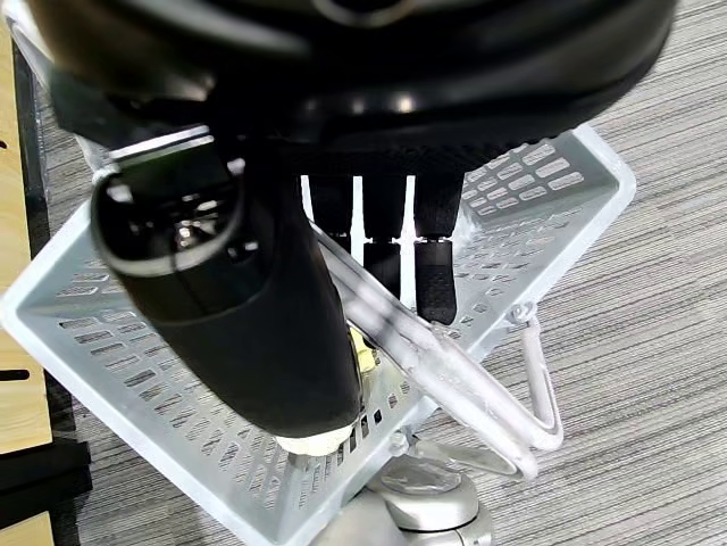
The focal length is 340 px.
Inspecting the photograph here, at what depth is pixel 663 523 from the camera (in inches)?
20.11

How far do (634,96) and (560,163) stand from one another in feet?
1.983

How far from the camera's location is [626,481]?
0.528 m

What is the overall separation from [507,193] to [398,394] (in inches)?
8.55

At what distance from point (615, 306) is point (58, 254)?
72.8 cm

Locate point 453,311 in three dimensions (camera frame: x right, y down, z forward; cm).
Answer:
(3.4, 1.1, 12.9)

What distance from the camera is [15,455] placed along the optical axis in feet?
1.636

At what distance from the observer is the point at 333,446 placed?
27.9 centimetres

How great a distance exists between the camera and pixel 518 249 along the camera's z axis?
28.2 centimetres

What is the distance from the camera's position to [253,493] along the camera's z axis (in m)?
0.259

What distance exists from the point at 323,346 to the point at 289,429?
2.8cm

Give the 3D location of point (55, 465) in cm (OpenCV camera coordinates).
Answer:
(-49.9, 29.8, 55.2)

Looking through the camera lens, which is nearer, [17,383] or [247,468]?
[247,468]

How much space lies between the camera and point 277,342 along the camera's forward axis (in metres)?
0.069

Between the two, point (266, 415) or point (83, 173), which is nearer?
point (266, 415)

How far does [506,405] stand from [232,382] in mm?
99

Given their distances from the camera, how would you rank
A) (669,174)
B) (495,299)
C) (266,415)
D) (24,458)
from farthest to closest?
(669,174)
(24,458)
(495,299)
(266,415)

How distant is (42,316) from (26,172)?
72.6 centimetres

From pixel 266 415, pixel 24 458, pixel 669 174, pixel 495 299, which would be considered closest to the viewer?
pixel 266 415

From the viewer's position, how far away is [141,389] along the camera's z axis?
0.262 meters

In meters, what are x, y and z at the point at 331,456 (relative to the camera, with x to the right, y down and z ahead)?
(-0.025, 0.139, 0.275)

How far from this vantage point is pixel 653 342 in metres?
0.566
